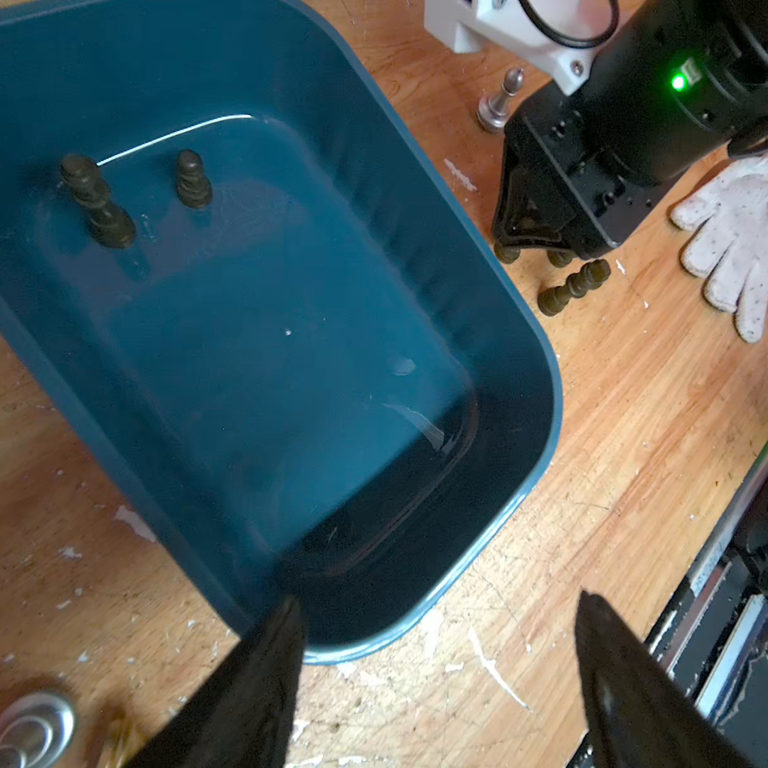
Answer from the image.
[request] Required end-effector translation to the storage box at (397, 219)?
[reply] Left by 1.9 cm; up by 5.3 cm; forward by 17.6 cm.
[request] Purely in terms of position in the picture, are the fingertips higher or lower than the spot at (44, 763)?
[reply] Higher.
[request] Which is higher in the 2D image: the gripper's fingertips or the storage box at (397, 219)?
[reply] The storage box at (397, 219).
